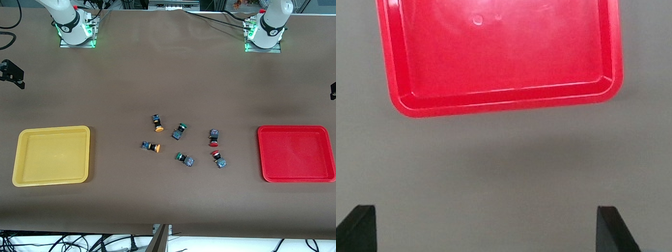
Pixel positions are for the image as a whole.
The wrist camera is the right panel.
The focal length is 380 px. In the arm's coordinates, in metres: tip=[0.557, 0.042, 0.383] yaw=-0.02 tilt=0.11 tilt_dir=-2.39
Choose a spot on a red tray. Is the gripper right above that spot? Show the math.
Red tray: at (499, 11)
Spot straight below the gripper: (524, 71)
Offset right in the picture ≈ -0.035 m
Offset up in the picture ≈ 0.087 m
Picture right, in the arm's axes = (cos(yaw), sin(yaw)) = (cos(-0.02), sin(-0.02)) = (1.000, -0.020)
Picture up, in the arm's axes = (-sin(yaw), cos(yaw)) = (0.020, 1.000)
Move = offset right × picture right + offset up × picture up = -0.035 × (1.000, -0.020) + 0.087 × (0.020, 1.000) = (-0.033, 0.088) m
Goal = tip + move = (0.557, 0.042) + (-0.033, 0.088) = (0.524, 0.130) m
Length of the move = √((-0.033)² + 0.088²) = 0.094 m
Lined up (within 0.02 m)? 0.094 ≥ 0.02, so no
